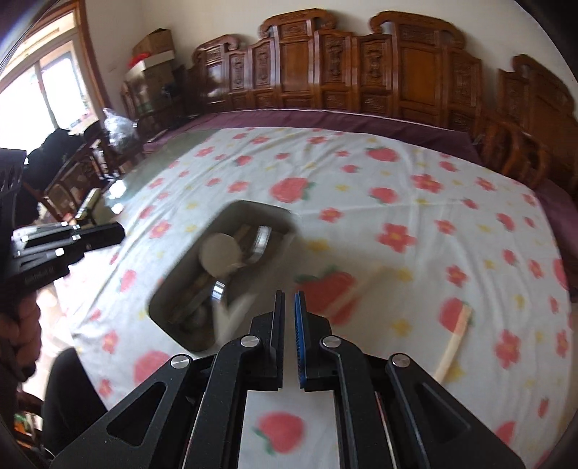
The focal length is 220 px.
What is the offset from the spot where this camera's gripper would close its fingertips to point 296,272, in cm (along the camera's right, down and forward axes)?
(1.0, 0.1, 16.0)

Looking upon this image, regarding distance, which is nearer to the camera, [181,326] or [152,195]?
[181,326]

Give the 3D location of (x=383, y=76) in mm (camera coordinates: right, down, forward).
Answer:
(489, -860, 824)

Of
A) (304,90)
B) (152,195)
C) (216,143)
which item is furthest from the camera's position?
(304,90)

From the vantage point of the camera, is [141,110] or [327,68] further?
[141,110]

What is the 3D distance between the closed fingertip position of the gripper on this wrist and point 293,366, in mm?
125

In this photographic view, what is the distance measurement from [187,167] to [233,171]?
186mm

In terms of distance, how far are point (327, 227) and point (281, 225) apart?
0.072 meters

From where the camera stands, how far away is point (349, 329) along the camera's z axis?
0.749 feet

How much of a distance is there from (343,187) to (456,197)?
236 mm

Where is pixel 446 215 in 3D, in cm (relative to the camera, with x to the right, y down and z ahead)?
(27.3, -4.8, 31.1)

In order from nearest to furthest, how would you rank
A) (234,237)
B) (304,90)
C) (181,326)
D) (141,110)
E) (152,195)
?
1. (181,326)
2. (234,237)
3. (152,195)
4. (304,90)
5. (141,110)

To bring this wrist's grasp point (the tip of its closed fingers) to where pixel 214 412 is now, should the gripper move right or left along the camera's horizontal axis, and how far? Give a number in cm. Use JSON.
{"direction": "left", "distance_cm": 2.1}

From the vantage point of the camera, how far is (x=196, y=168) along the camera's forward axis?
0.550 metres

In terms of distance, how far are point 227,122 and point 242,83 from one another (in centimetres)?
38.6

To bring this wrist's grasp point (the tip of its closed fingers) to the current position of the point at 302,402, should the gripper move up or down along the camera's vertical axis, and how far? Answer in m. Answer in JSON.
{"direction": "down", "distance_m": 0.124}

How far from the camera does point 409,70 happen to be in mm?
731

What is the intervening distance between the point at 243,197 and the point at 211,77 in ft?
5.213

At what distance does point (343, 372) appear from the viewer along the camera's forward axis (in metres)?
0.062

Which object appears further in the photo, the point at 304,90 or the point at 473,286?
the point at 304,90

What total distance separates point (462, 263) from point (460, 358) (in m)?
0.142

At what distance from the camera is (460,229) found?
0.288 m

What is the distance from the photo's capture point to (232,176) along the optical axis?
48.0 cm

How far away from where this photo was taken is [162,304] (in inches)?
9.54

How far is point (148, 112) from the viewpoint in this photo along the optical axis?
1.302 meters

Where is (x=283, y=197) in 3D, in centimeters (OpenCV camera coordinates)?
(-0.8, -8.2, 39.6)

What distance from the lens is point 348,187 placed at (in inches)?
15.43
